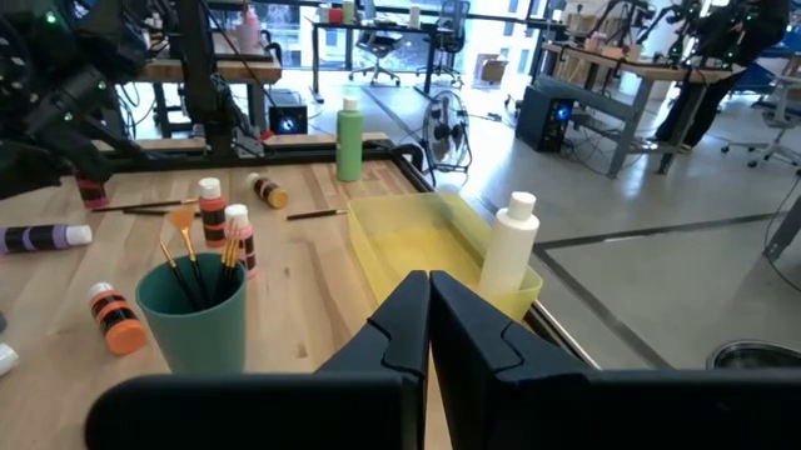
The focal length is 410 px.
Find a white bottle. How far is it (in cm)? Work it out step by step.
Location: (516, 226)
Edge pixels: (491, 240), (531, 251)
Apparent span = √((531 - 491)² + (251 - 240)²) = 41 px
Actual span ≈ 4.6 cm
Depth = focal length · actual span / apparent span = 410 · 4.6 / 41 = 46.0 cm
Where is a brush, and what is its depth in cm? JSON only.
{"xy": [152, 205], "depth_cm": 67.0}
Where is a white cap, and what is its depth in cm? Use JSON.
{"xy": [209, 183], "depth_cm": 55.3}
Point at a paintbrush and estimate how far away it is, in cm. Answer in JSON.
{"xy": [170, 261], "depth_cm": 36.3}
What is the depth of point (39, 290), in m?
0.481
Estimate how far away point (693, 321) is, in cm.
181.3
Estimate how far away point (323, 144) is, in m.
0.937
